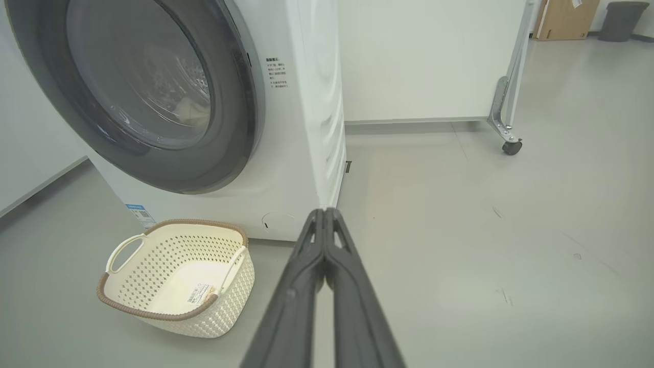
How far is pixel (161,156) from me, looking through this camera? 53 cm from the camera.
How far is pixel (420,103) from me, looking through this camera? 105 cm from the camera.
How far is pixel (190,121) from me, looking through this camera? 59 cm from the camera.
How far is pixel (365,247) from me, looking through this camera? 66 cm from the camera.
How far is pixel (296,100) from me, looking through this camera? 42 cm from the camera.
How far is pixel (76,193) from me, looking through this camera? 107 cm from the camera.
